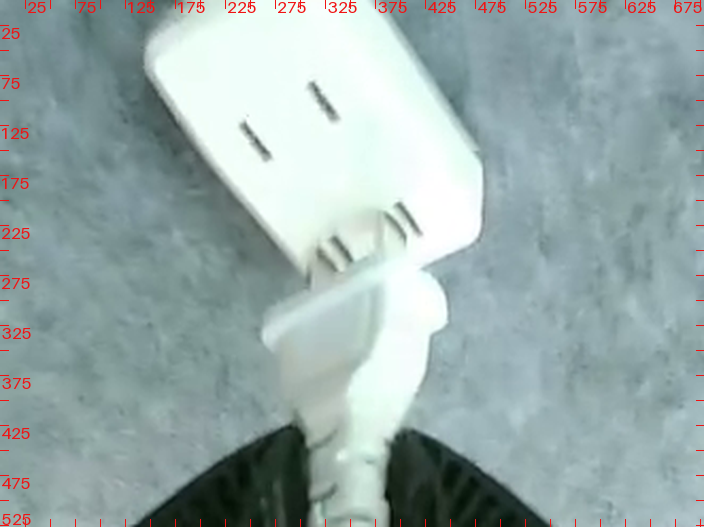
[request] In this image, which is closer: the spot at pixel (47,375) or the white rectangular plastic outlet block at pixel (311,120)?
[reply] the white rectangular plastic outlet block at pixel (311,120)
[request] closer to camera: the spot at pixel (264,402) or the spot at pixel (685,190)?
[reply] the spot at pixel (685,190)
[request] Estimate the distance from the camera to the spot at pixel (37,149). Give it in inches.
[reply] 7 inches
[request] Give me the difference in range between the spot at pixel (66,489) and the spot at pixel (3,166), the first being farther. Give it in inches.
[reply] 2 inches
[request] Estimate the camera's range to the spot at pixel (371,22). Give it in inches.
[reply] 5 inches
